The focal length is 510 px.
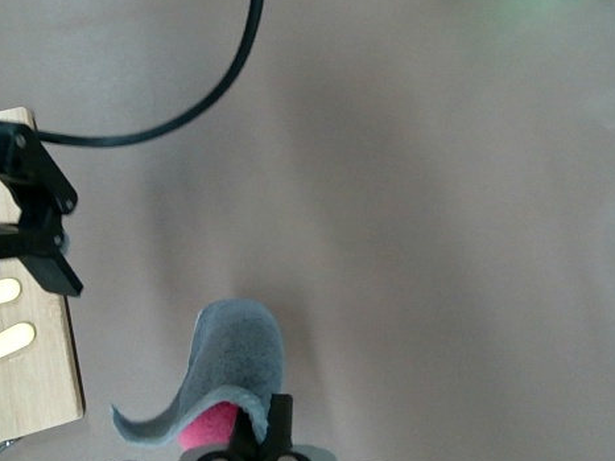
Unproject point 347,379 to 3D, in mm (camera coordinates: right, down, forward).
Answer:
(40, 151, 517)

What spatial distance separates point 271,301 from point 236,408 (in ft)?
1.237

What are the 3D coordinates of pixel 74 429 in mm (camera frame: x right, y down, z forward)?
(-224, 192, 484)

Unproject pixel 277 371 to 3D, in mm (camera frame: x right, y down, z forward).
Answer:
(-10, 48, 172)

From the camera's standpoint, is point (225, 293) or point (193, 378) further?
point (225, 293)

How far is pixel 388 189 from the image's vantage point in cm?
57.4

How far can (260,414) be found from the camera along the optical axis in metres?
0.146

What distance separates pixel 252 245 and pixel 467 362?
255mm

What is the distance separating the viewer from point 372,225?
562mm

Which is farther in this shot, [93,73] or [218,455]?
[93,73]

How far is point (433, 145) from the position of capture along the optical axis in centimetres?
59.4

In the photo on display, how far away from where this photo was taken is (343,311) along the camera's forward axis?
0.534m

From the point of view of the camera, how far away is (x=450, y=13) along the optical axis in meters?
0.645

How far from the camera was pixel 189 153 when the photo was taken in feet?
1.852

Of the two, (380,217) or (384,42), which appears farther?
(384,42)

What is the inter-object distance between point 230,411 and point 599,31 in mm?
712

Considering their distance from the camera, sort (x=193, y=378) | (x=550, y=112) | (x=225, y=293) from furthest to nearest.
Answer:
(x=550, y=112), (x=225, y=293), (x=193, y=378)

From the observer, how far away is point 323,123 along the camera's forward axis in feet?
1.932

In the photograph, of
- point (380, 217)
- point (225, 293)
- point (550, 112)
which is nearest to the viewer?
point (225, 293)

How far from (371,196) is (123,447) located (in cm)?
35.9

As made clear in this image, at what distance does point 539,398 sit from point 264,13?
0.533 meters

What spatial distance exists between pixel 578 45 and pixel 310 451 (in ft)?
1.912

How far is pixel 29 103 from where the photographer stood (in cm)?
56.3
